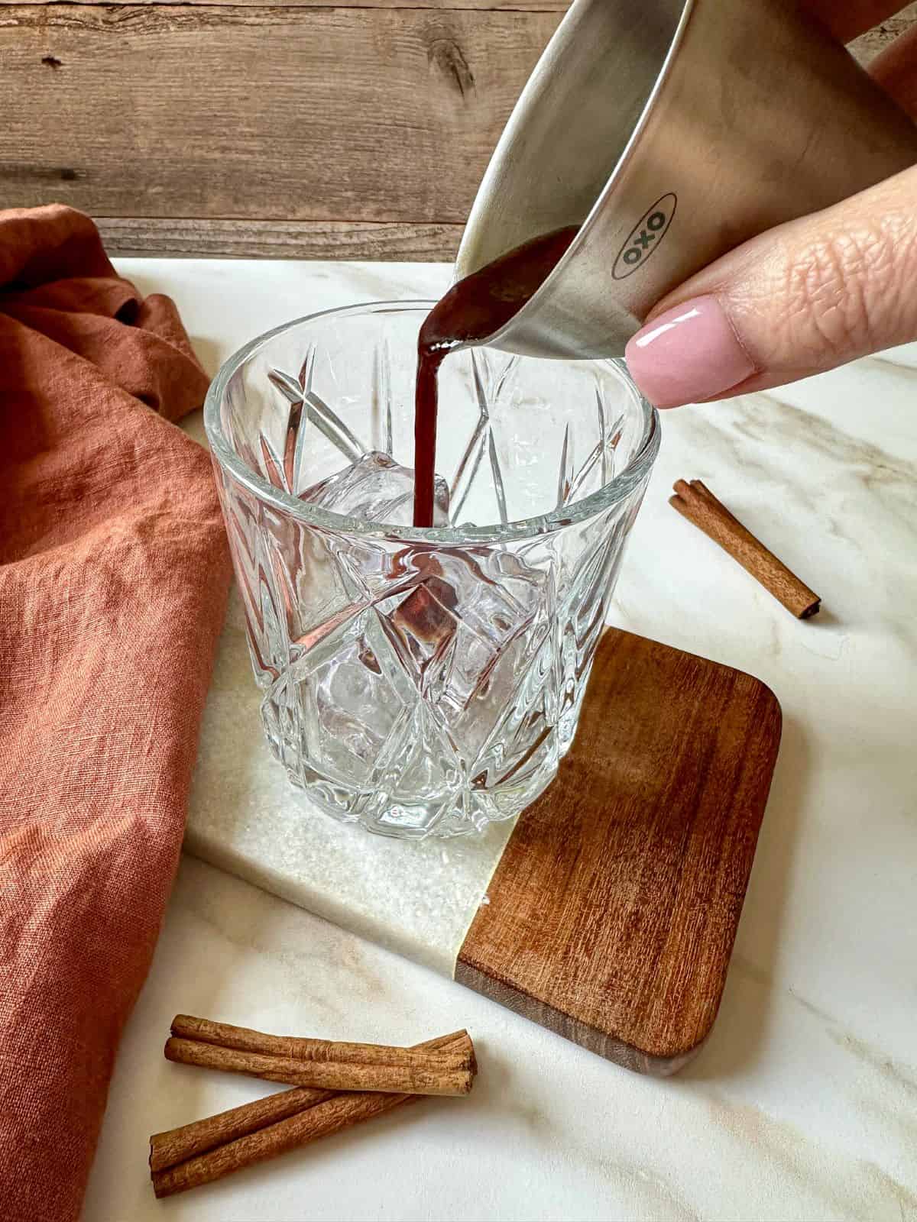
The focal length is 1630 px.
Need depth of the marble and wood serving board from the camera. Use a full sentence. The camera is separated from the marble and wood serving board by 354 mm.
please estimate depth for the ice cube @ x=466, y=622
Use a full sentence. In this image, the depth of the ice cube @ x=466, y=622 is roughly 333 mm.
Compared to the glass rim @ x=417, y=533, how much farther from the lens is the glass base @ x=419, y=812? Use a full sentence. The glass base @ x=419, y=812 is more remote from the camera than the glass rim @ x=417, y=533 by 58 mm.
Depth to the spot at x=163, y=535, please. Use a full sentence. In camera coordinates, the spot at x=163, y=535 has a depth of 416 mm.
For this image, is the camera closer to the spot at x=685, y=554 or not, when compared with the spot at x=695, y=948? no
